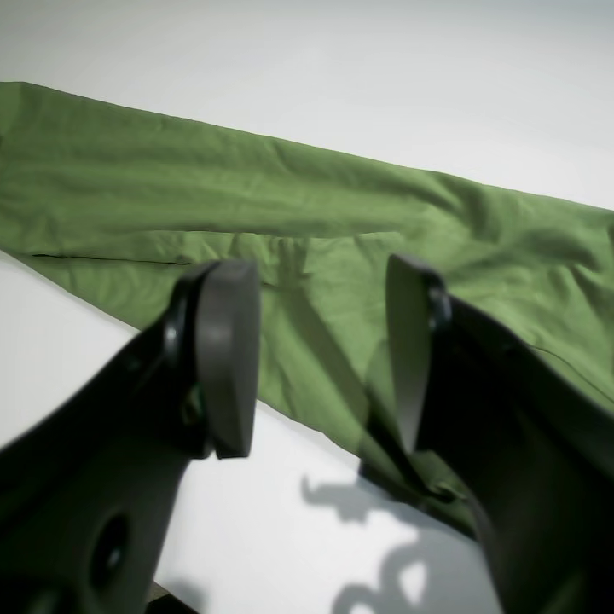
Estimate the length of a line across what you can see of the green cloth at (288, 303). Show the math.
Actual size ≈ 18.9 cm
Opposite edges: (267, 402), (323, 149)
Size in the image = √((323 − 267)² + (402 − 149)²) = 259 px
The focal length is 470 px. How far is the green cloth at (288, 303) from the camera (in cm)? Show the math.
Depth = focal length × actual size / size in the image = 470 × 18.9 / 259 = 34.3 cm
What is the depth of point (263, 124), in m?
0.377
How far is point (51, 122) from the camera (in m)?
0.409
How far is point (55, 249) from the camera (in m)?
0.363
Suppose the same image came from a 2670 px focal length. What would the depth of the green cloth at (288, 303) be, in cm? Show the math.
Depth = focal length × actual size / size in the image = 2670 × 18.9 / 259 = 194.8 cm
